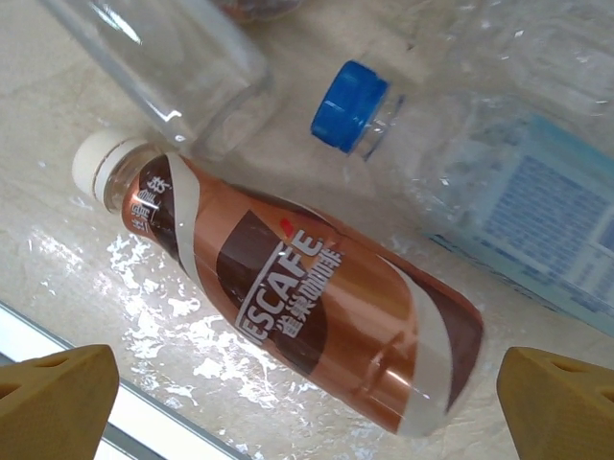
**Question:** How long do you think the brown coffee bottle near (317, 317) is in millimetres?
**Answer:** About 161 mm

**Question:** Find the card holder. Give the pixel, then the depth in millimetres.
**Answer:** No card holder in this image

